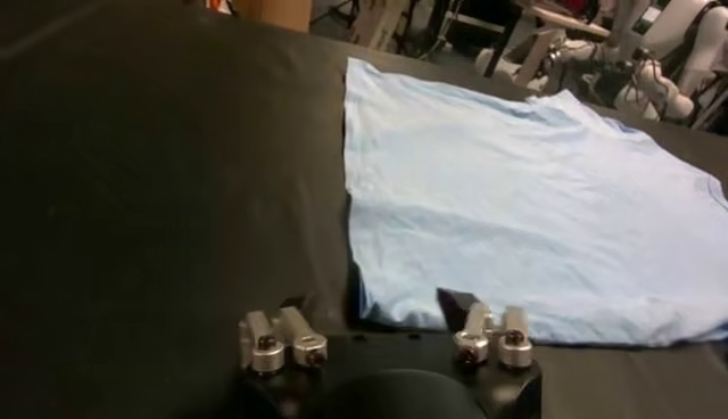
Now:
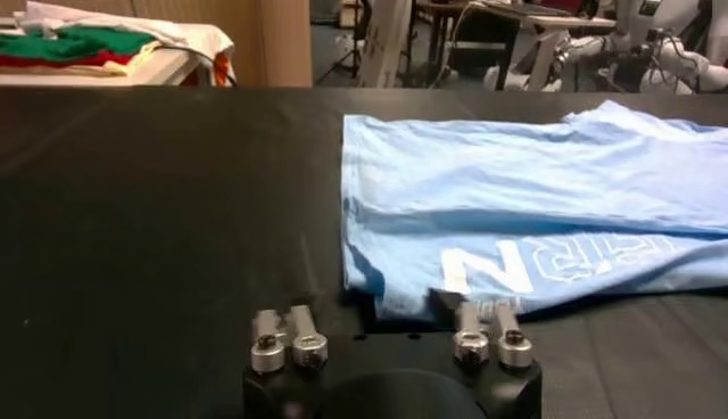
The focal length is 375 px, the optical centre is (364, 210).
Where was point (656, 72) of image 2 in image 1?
[632, 90]
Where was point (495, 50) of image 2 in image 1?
[493, 32]
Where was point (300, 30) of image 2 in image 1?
out of view
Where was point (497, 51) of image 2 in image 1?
[495, 34]
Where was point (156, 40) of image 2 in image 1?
out of view
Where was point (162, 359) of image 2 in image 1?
[168, 262]
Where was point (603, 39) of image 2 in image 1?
[595, 46]
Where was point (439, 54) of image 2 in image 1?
[439, 22]
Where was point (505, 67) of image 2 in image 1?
[499, 52]
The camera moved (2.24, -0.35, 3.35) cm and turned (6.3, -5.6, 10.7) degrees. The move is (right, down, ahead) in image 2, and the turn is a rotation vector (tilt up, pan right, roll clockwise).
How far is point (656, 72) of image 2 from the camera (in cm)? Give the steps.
Same point in image 1: (632, 90)
Lens distortion: small
With the camera's turn undone = (632, 90) rotated by (-6.3, 5.6, -10.7) degrees = (655, 75)
Disparity in y = 75 - 72 = 3 px, too small to triangulate
Depth by eye ≈ 166.0 cm
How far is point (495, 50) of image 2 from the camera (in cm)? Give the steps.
Same point in image 1: (493, 32)
Lens distortion: small
With the camera's turn undone = (493, 32) rotated by (-6.3, 5.6, -10.7) degrees = (496, 51)
Disparity in x = 496 - 495 = 1 px, too small to triangulate
Depth by eye ≈ 361.7 cm
